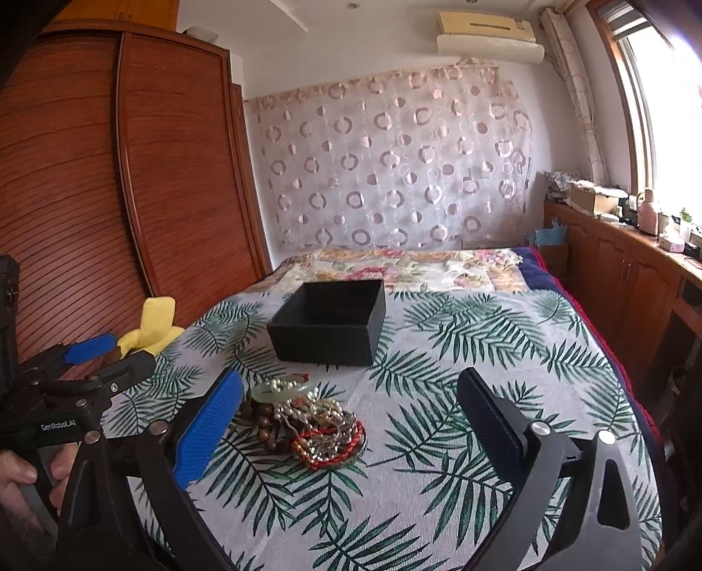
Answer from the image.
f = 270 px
### Would you say point (229, 93) sits under 27 inches away from the camera? (Y/N)
N

### Could you estimate how far point (146, 240) is from the camera? Roughly is fine. Tell me briefly.
Close to 31 inches.

### From the camera's point of view, how much farther is point (549, 132) than point (190, 352)? Roughly is fine. Tell me briefly.
41 inches farther.

